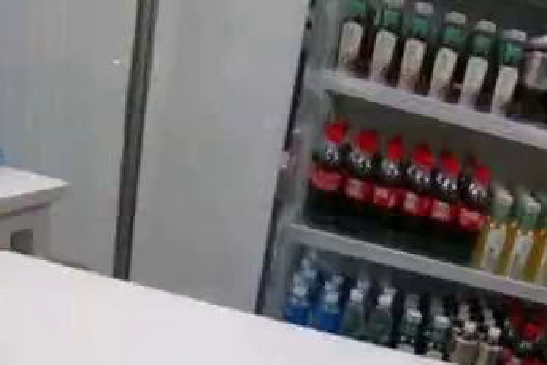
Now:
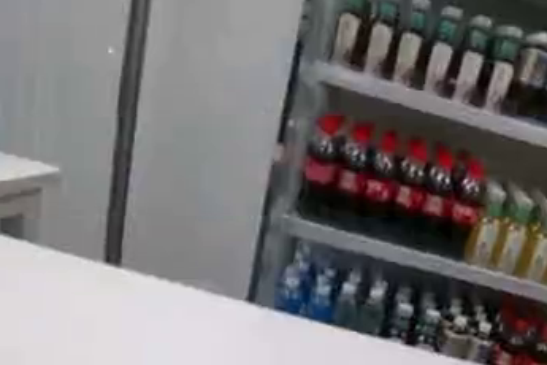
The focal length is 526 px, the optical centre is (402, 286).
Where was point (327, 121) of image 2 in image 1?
[332, 129]
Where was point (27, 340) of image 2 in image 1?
[38, 358]
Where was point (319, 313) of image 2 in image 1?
[326, 321]
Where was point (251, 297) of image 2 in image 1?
[258, 306]
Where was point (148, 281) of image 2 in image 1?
[157, 295]
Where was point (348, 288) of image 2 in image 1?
[356, 295]
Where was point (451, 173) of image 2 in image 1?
[457, 179]
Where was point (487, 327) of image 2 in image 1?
[496, 332]
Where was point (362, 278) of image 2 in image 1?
[370, 285]
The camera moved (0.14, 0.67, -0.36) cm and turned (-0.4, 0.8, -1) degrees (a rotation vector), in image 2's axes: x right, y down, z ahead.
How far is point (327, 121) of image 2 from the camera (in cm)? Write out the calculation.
Match in image 1: (332, 129)
Lens distortion: small
Corrected for the turn = (332, 129) rotated by (0.4, -0.8, 1) degrees = (327, 123)
Parallax in y = 123 - 121 = 2 px, too small to triangulate
Depth by eye ≈ 128.2 cm
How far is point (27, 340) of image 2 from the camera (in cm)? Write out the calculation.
Match in image 1: (38, 358)
Lens distortion: small
Corrected for the turn = (38, 358) rotated by (0.4, -0.8, 1) degrees = (26, 348)
Parallax in y = 348 - 340 = 8 px, too small to triangulate
Depth by eye ≈ 41.0 cm
